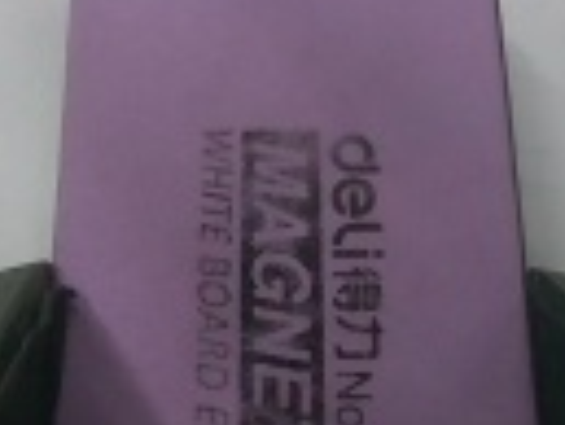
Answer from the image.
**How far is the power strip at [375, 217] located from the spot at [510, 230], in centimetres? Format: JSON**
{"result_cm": null}

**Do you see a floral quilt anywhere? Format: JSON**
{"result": false}

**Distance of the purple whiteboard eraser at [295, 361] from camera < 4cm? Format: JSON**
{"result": false}

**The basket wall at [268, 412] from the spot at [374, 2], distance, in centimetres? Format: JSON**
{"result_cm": null}

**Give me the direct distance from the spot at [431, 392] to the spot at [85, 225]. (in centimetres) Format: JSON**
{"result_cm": 3.6}

